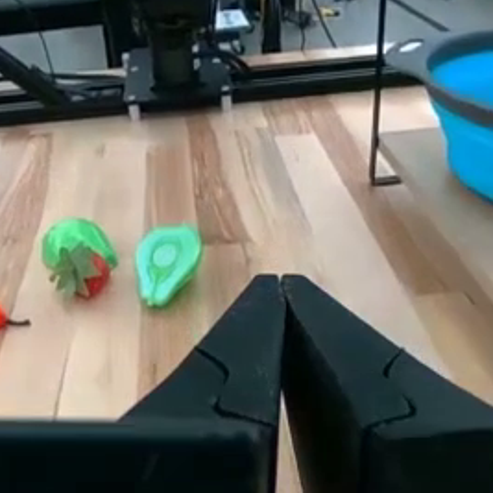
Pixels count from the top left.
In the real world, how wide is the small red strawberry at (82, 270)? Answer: Around 3.9 centimeters.
